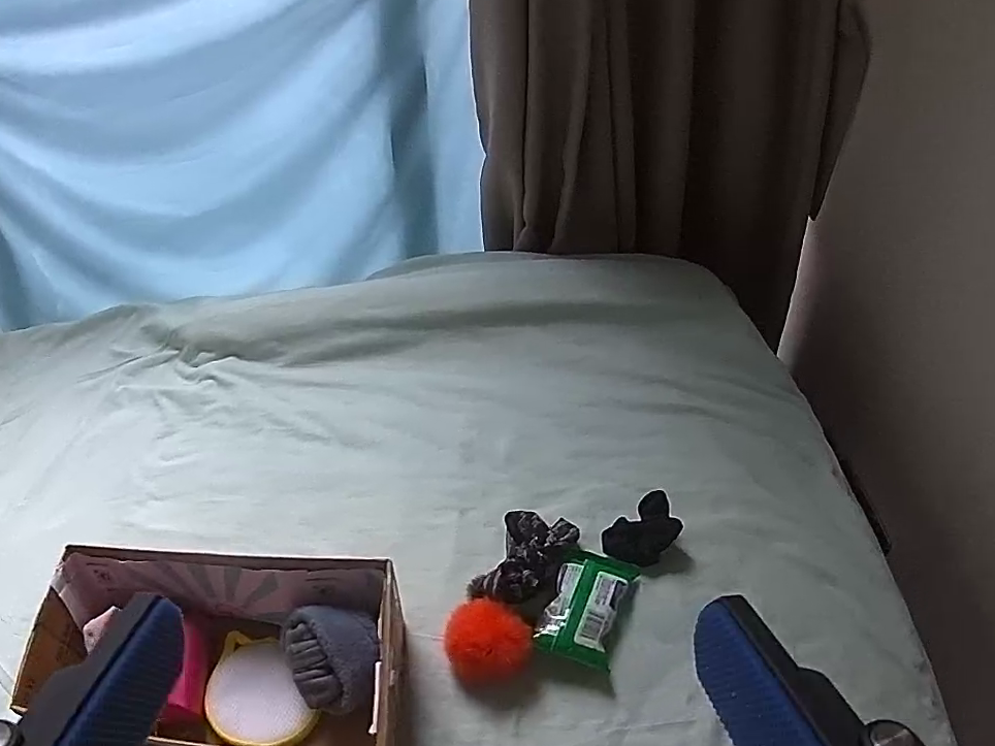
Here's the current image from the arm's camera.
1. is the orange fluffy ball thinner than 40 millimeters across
No.
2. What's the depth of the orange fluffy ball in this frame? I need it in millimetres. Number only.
484
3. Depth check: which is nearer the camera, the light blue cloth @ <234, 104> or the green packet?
green packet
